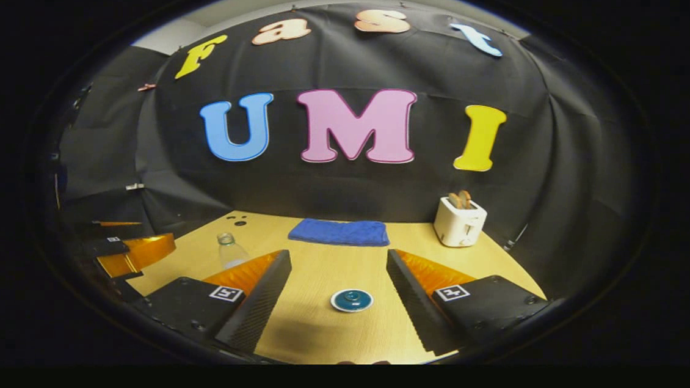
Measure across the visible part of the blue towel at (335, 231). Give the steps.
Physical size ≈ 35.9 cm
Opposite edges: (293, 230), (387, 234)
Apparent size = √((387 - 293)² + (234 - 230)²) = 94 px
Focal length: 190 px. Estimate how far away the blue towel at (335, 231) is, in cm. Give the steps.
Depth = focal length · physical size / apparent size = 190 · 35.9 / 94 = 72.6 cm
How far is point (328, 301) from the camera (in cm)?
36.1
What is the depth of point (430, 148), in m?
0.543
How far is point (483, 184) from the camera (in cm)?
56.6
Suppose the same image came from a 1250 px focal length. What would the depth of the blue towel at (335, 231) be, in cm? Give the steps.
Depth = focal length · physical size / apparent size = 1250 · 35.9 / 94 = 477.4 cm
